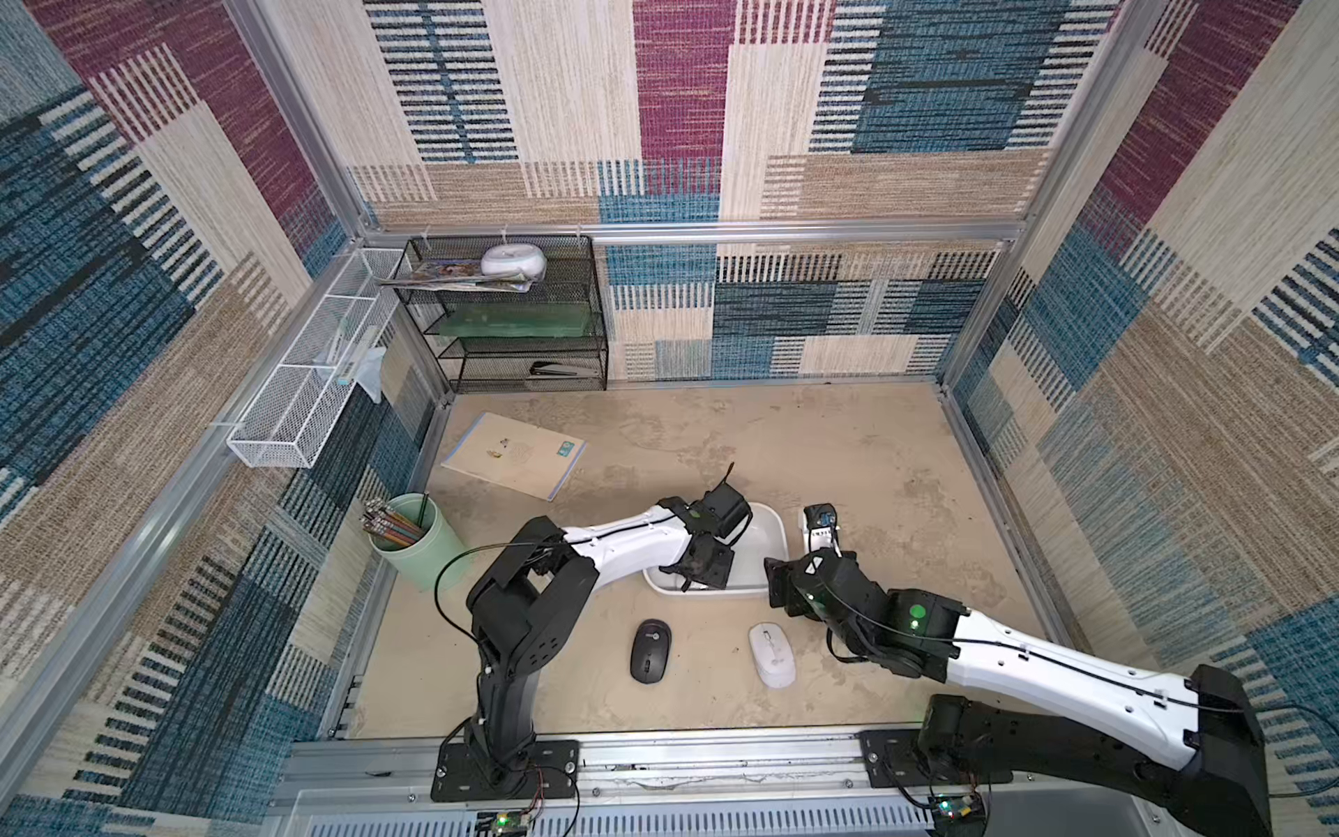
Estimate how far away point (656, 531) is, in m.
0.622
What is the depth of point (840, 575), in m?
0.562
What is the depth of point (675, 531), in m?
0.638
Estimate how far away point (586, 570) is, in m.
0.502
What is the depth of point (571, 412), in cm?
118.0
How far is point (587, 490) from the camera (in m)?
1.031
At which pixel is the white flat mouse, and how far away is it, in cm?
(772, 653), 82.2 cm
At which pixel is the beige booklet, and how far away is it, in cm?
(516, 455), 110.2 cm
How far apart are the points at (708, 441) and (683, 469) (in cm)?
8.7
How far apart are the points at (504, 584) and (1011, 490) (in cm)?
99.8
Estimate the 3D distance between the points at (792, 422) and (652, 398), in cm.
32.1
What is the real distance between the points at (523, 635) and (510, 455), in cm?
66.3
